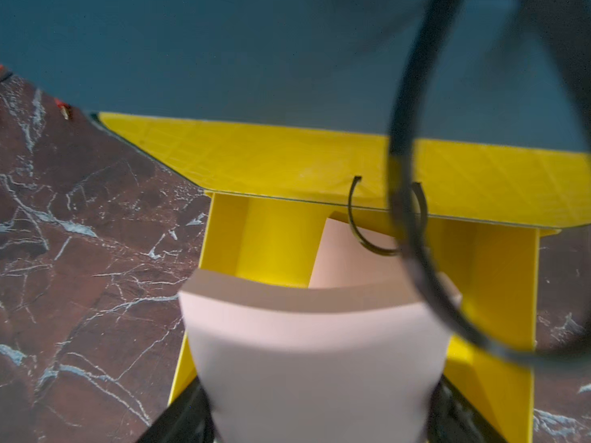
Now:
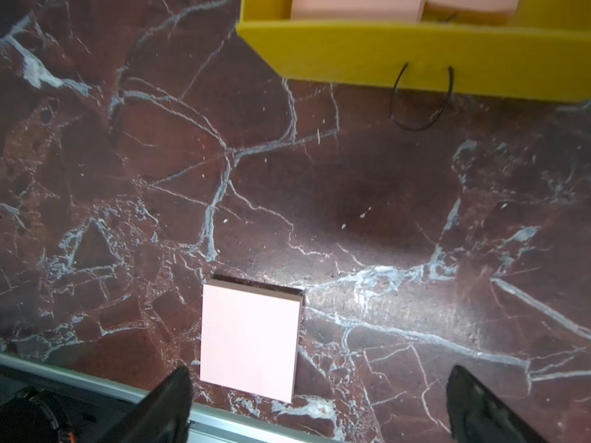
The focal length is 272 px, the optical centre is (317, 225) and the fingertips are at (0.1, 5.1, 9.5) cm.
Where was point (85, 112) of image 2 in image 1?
[12, 380]
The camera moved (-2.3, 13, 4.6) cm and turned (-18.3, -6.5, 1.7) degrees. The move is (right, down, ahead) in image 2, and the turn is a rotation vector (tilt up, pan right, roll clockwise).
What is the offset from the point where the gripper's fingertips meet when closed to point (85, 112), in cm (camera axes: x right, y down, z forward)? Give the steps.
In image 1: (12, 380)
Lens distortion: small, but non-square pixels can throw off triangulation
Depth ≈ 22.1 cm
Right of the camera ≈ -18.9 cm
Down from the camera ≈ -8.6 cm
Offset = (right, down, depth) - fingertips = (-18.9, -8.6, 22.1) - (0.1, 5.1, 9.5) = (-19.0, -13.7, 12.6) cm
Would the fingertips close on that exact spot? no
